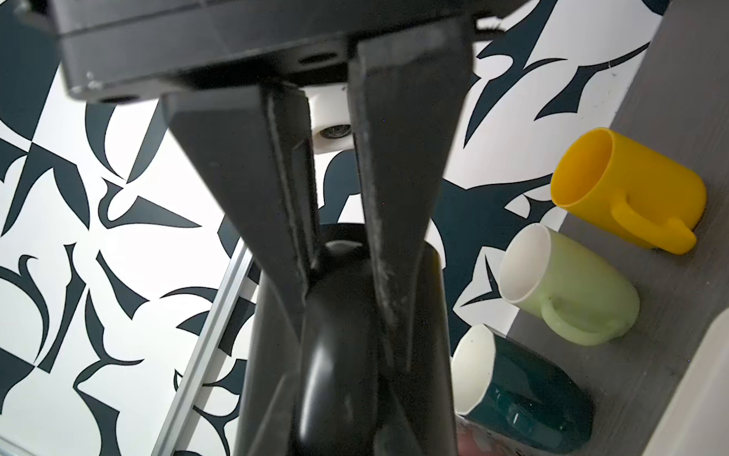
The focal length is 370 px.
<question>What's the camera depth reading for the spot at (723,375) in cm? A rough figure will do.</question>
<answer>30 cm</answer>
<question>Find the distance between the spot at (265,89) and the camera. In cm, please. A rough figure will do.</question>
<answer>6 cm</answer>
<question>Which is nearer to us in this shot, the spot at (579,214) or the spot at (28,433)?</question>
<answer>the spot at (579,214)</answer>
